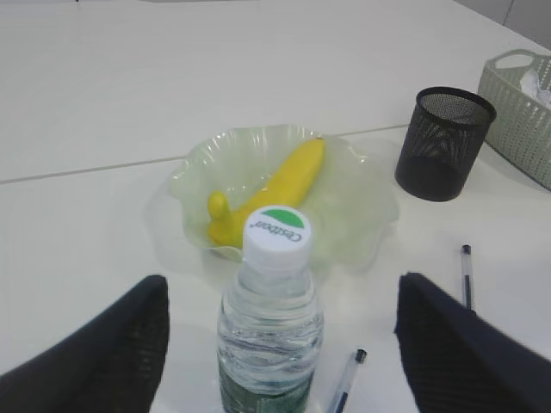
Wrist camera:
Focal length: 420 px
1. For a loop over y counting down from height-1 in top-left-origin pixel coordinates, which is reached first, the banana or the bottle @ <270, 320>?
the bottle
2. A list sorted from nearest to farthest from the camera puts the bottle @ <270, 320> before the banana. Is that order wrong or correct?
correct
